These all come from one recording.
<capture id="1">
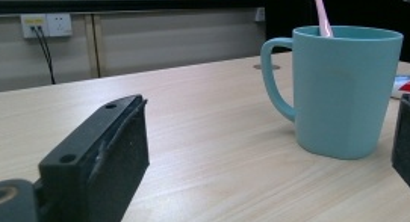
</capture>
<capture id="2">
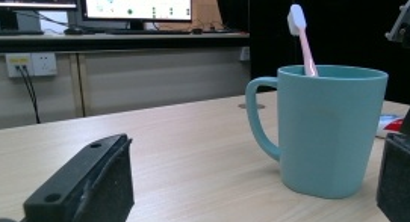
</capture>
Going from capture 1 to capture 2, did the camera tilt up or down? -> Up
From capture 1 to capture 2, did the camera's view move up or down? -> Up
